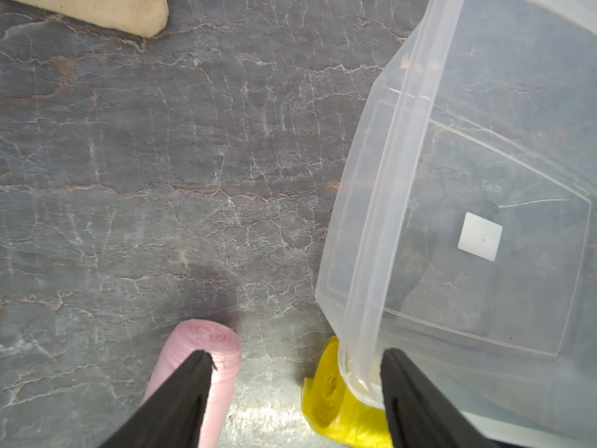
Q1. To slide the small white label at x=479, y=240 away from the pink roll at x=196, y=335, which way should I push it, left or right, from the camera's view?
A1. Right

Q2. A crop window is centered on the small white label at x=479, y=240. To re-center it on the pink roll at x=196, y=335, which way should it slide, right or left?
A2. Left

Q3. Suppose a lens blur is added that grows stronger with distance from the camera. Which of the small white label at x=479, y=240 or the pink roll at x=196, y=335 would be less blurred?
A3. The pink roll

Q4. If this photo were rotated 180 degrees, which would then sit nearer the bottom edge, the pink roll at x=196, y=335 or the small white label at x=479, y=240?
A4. The small white label

